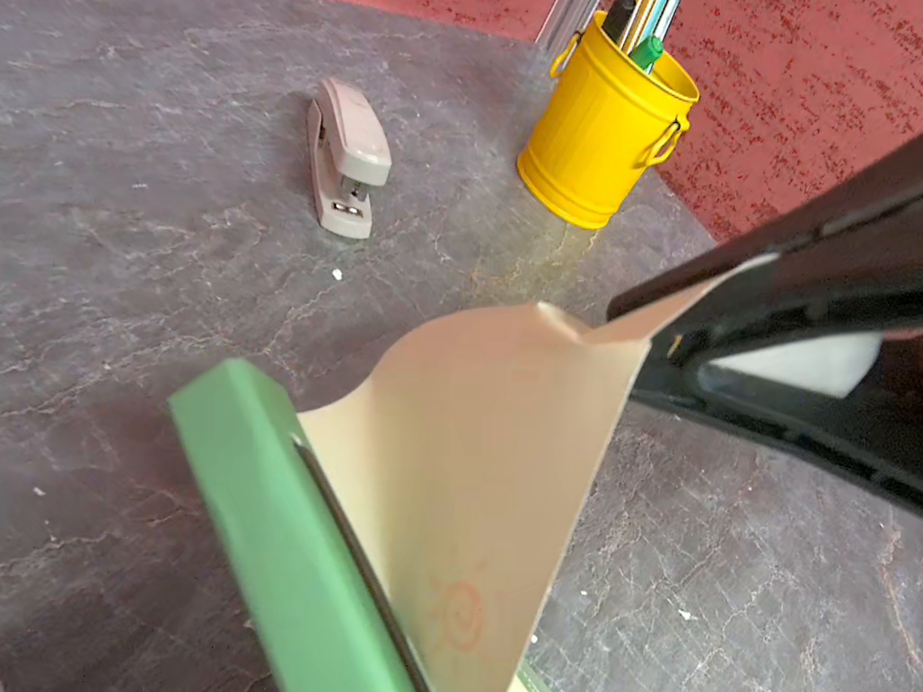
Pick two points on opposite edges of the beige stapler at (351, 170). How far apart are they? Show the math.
True size ≈ 8.8 cm
Opposite edges: (344, 83), (357, 238)
Size in pixels = √((357 - 344)² + (238 - 83)²) = 156 px
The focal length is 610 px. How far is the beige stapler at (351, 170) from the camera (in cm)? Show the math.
Depth = focal length × true size / size in pixels = 610 × 8.8 / 156 = 34.4 cm
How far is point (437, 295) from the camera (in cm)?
35.8
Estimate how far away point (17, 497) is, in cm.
19.5
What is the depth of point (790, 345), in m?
0.097
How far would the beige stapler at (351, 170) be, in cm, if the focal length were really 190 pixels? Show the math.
Depth = focal length × true size / size in pixels = 190 × 8.8 / 156 = 10.7 cm
